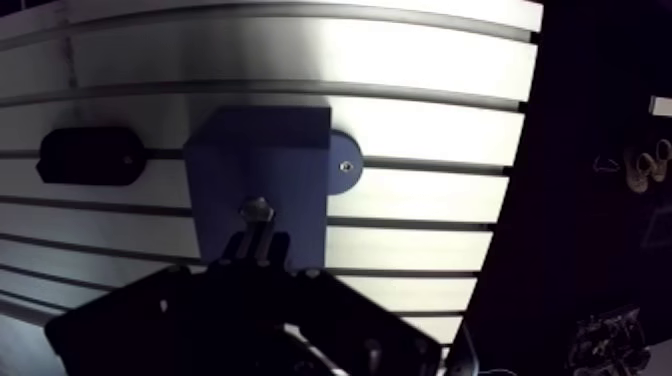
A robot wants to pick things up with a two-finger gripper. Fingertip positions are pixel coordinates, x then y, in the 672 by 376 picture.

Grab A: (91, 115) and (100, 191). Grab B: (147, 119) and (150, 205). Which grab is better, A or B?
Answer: A

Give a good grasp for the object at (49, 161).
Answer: [[84, 120], [100, 187]]

